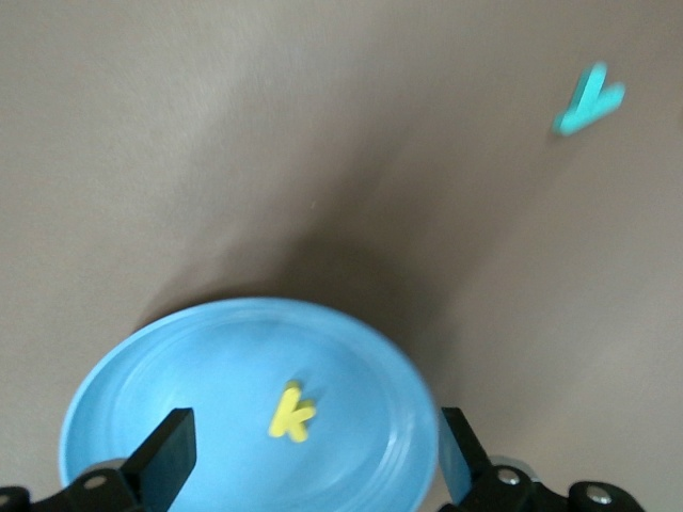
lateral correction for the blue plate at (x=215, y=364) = left
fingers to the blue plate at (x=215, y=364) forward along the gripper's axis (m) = 0.057
